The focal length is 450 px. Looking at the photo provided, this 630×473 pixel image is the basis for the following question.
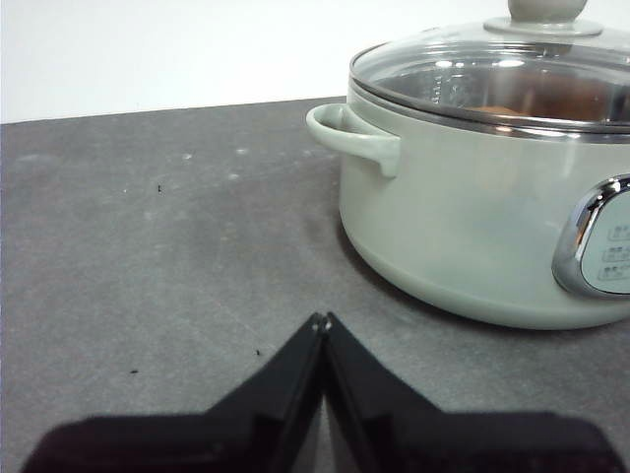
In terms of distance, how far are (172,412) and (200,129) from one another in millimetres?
452

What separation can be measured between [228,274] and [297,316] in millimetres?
72

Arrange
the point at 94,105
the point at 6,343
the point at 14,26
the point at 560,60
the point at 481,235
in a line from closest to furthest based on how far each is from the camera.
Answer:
the point at 481,235, the point at 6,343, the point at 560,60, the point at 14,26, the point at 94,105

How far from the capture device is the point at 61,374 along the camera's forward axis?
0.859 ft

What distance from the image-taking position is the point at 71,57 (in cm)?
62.8

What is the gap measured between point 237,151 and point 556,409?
433 mm

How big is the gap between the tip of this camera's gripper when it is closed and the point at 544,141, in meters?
0.143

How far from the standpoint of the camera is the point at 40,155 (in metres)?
0.545

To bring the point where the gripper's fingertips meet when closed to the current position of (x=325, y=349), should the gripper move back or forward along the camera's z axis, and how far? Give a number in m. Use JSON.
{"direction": "back", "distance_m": 0.023}

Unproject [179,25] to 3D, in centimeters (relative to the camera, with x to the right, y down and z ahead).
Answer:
(-20.3, -30.3, 64.1)

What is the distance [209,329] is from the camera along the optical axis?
0.956 ft

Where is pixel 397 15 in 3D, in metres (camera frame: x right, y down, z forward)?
(0.118, -0.351, 0.709)

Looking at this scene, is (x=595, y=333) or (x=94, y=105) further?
(x=94, y=105)

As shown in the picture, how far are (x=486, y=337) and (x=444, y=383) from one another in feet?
0.163

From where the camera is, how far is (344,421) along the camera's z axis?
92 millimetres

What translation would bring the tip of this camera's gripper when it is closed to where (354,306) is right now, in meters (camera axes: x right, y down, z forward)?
(0.023, 0.021, 0.175)

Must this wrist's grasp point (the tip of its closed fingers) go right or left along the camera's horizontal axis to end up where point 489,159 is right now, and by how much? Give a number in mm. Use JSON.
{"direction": "right", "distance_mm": 81}

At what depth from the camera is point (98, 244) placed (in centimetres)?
37.6

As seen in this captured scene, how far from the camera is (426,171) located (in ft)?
0.782

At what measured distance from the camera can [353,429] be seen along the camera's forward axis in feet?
0.266

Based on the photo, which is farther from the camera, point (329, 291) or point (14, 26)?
point (14, 26)

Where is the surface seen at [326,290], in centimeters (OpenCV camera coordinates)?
(0.3, 3.8, 32.3)

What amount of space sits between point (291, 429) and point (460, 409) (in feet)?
0.610

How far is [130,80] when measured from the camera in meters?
0.663

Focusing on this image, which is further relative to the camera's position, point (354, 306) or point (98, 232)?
point (98, 232)

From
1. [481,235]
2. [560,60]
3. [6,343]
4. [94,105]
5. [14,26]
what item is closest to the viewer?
[481,235]

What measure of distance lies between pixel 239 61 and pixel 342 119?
1.518 ft
